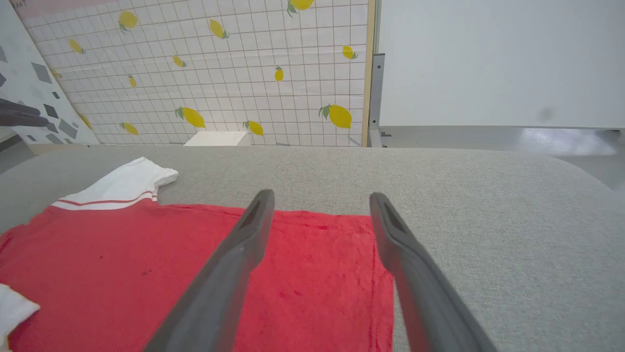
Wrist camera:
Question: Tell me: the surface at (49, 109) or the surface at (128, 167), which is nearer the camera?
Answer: surface at (128, 167)

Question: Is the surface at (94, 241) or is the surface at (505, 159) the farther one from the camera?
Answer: surface at (505, 159)

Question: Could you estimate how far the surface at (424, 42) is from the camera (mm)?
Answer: 857

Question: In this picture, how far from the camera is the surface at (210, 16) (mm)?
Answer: 748

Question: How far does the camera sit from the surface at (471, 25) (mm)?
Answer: 803

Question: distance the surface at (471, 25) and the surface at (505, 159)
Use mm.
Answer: 711

